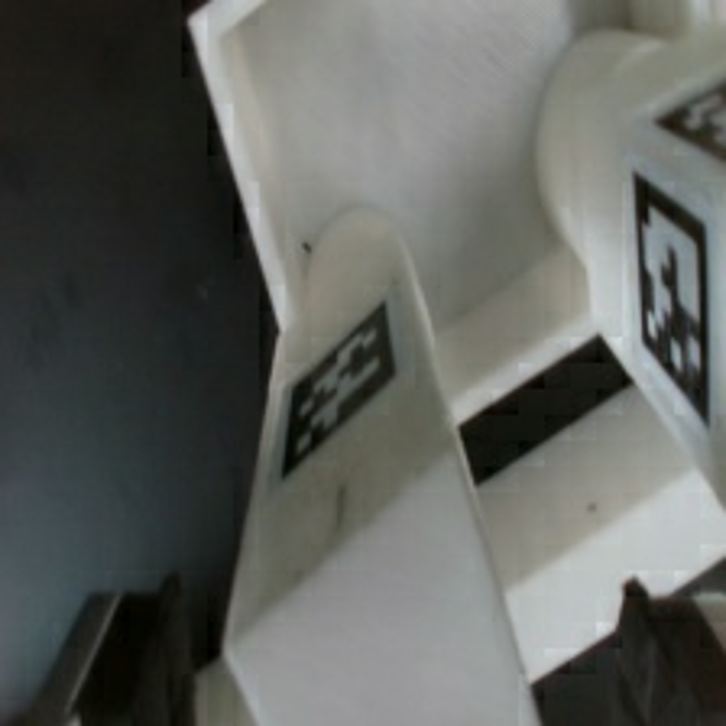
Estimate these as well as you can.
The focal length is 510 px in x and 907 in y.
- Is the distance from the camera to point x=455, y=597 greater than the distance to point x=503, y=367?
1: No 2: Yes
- 1
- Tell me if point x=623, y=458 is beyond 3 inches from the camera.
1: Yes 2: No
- 1
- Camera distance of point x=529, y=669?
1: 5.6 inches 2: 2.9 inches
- 1
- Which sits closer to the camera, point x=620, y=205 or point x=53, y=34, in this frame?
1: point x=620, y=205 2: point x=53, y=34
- 1
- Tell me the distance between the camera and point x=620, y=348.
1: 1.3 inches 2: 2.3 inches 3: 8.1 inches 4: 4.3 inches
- 4
